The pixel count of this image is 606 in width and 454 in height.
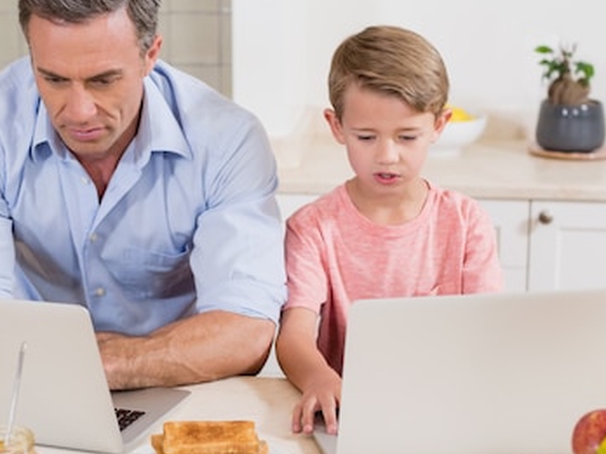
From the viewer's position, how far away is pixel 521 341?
5.30 feet

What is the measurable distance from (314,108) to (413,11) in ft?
1.29

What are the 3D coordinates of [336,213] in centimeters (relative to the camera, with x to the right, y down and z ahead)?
(6, -2, 225)

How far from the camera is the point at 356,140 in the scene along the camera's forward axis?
2148 millimetres

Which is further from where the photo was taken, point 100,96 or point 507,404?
point 100,96

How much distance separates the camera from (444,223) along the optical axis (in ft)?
7.36

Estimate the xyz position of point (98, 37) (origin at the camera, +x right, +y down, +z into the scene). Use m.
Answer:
(-0.31, -0.29, 2.05)

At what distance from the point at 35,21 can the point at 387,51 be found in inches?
21.1

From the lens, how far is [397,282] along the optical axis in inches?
87.9

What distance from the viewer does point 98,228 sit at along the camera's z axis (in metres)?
2.35

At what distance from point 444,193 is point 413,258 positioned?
0.13 m

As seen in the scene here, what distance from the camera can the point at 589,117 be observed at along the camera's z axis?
142 inches

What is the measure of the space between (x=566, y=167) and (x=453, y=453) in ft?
6.50

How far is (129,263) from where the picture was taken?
2.39m

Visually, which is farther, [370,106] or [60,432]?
[370,106]

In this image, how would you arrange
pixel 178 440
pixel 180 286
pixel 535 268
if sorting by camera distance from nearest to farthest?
pixel 178 440
pixel 180 286
pixel 535 268

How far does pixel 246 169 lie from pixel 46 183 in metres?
0.34

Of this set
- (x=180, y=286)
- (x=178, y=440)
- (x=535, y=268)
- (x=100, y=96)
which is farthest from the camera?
(x=535, y=268)

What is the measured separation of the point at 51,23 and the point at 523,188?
159 cm

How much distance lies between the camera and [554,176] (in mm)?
3448

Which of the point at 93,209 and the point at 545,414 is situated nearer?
the point at 545,414

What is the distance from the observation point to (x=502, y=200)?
336 centimetres

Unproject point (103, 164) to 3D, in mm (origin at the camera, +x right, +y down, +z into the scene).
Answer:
(-345, -109, 2362)
